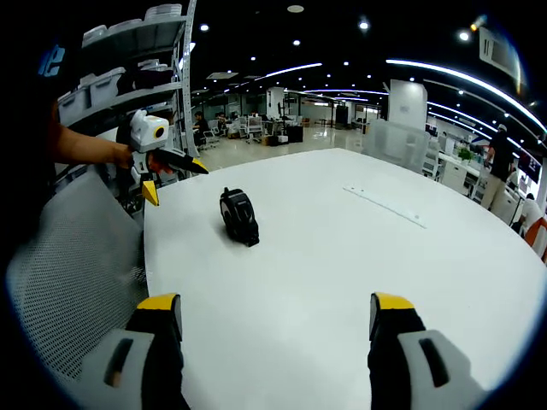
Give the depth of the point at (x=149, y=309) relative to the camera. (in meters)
The camera sees the point at (x=149, y=309) at a depth of 0.073 meters.
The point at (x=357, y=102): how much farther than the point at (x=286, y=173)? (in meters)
The depth of the point at (x=357, y=102) exceeds that of the point at (x=286, y=173) by 4.389 meters.
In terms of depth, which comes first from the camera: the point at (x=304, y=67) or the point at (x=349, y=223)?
Out of the point at (x=304, y=67) and the point at (x=349, y=223), closest to the camera is the point at (x=349, y=223).
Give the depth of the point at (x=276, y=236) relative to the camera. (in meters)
The camera is separated from the point at (x=276, y=236) by 0.357 meters.
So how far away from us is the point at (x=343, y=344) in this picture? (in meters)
The point at (x=343, y=344) sits 0.169 meters from the camera.
